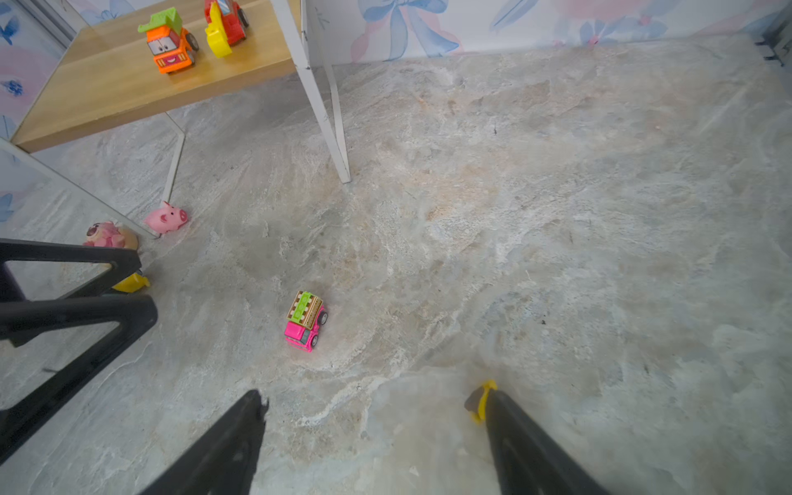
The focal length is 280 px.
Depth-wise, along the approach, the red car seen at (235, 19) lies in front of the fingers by 25cm.
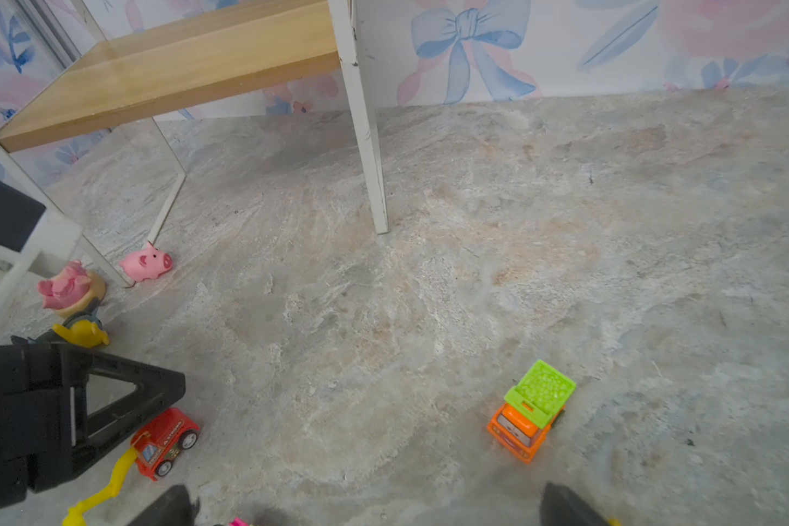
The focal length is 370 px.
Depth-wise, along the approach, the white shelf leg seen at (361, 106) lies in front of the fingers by 24cm.
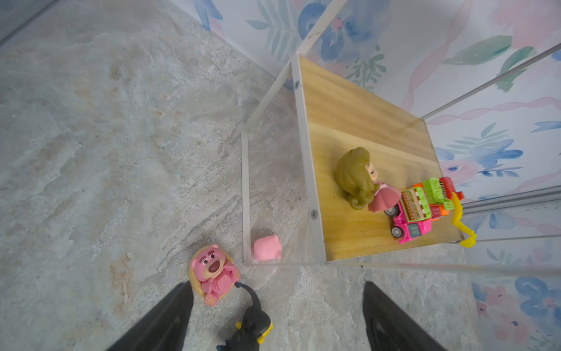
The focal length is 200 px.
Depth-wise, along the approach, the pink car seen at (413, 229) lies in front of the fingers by 9cm.
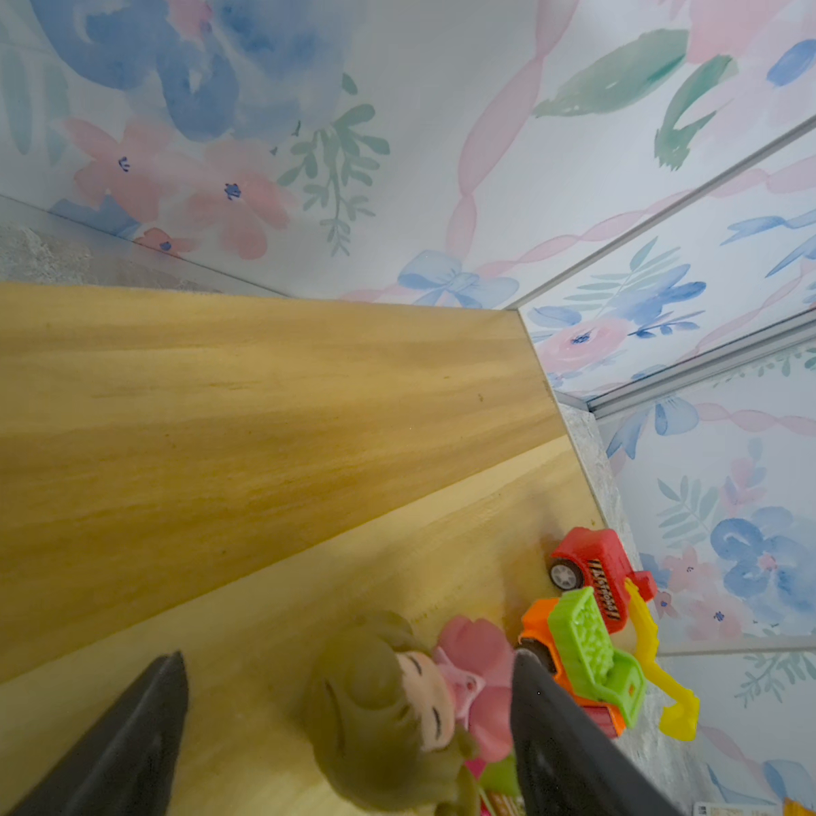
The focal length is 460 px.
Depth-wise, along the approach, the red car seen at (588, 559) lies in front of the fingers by 9cm.
